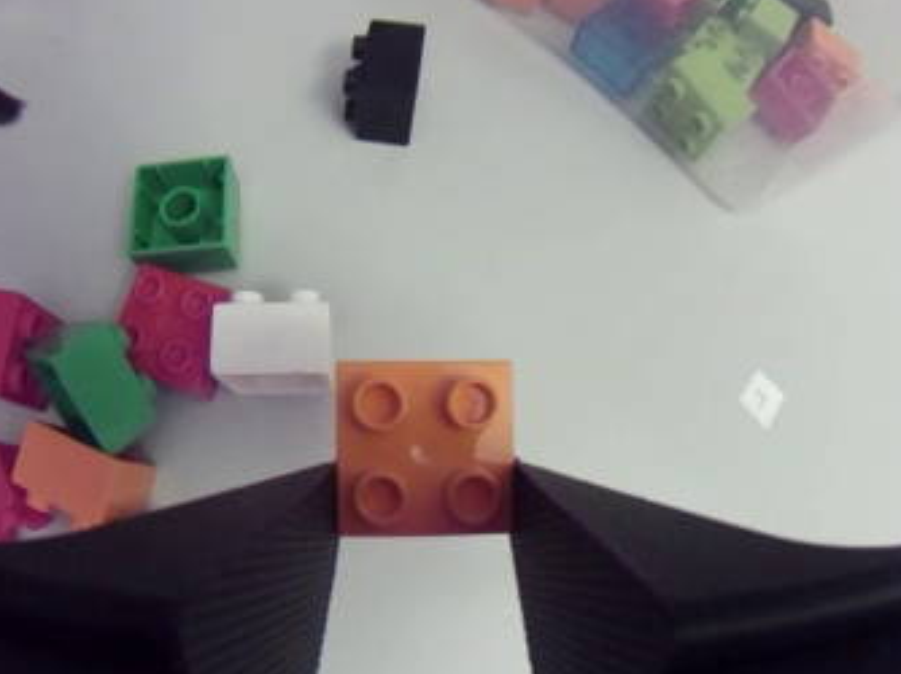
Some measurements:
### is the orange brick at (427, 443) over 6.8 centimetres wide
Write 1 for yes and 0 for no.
0

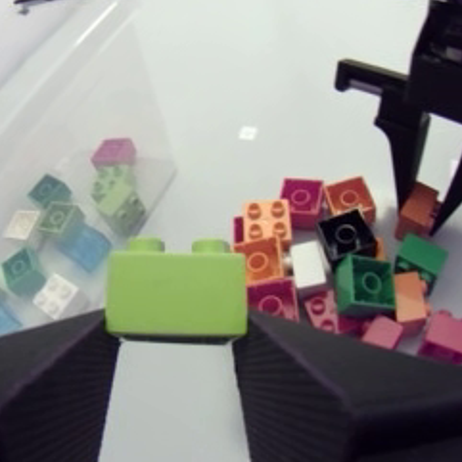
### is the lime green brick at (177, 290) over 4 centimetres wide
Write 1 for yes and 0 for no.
0

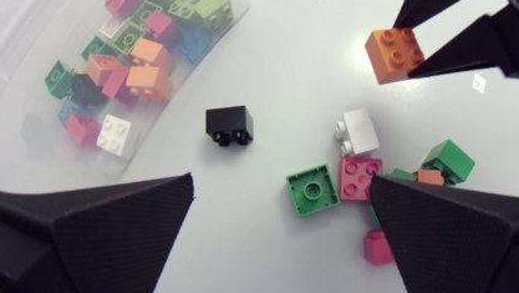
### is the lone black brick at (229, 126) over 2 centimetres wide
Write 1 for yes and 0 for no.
1

